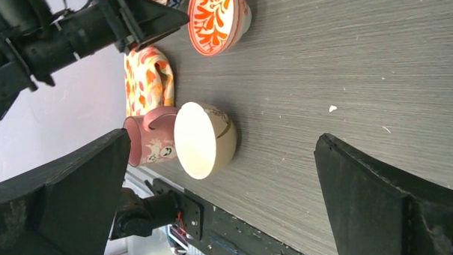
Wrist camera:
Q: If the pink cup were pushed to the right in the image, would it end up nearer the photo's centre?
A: yes
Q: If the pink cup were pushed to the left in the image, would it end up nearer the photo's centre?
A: no
